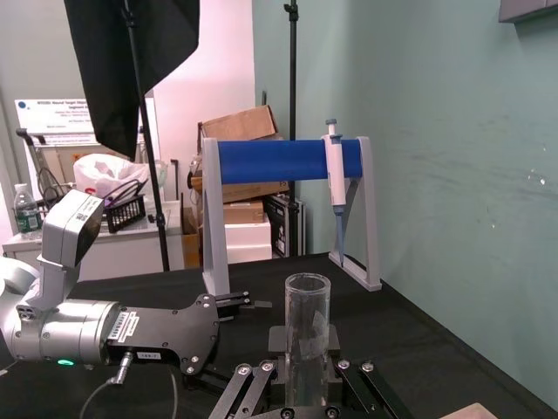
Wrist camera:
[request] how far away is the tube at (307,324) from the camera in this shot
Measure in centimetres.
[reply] 14.2 cm.
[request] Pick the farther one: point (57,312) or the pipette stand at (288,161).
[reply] The pipette stand at (288,161).
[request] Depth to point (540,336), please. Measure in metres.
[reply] 0.667 m.
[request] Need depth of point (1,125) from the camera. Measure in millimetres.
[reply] 2302 mm.
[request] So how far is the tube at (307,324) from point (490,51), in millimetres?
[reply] 807 mm.
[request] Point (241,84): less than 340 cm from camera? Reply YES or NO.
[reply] YES.
